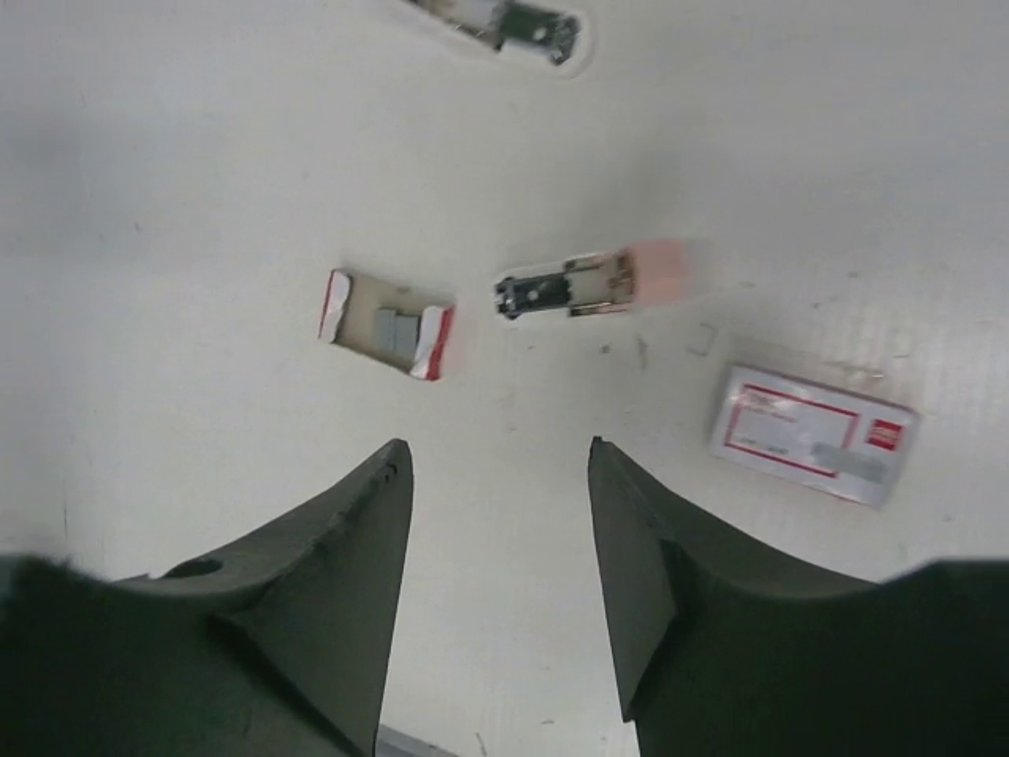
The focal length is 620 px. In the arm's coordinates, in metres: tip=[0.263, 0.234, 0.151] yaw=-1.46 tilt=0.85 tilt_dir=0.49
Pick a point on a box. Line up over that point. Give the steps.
Box: pixel (839, 442)
Spot straight below the gripper: (622, 391)
Error right in the image ~ 0.085 m
Error up in the image ~ -0.013 m
Image right, in the arm's axes = (cos(yaw), sin(yaw)) = (cos(-1.46), sin(-1.46)) = (0.111, -0.994)
Image up, in the arm's axes = (-sin(yaw), cos(yaw)) = (0.994, 0.111)
Move = error right * image right + error up * image up = 0.085 * (0.111, -0.994) + (-0.013) * (0.994, 0.111) = (-0.003, -0.086) m
New position = tip + move = (0.263, 0.234) + (-0.003, -0.086) = (0.260, 0.148) m
Length of the move = sqrt((-0.003)**2 + (-0.086)**2) = 0.086 m
Lined up before the move (within 0.02 m)? 0.086 >= 0.02, so no
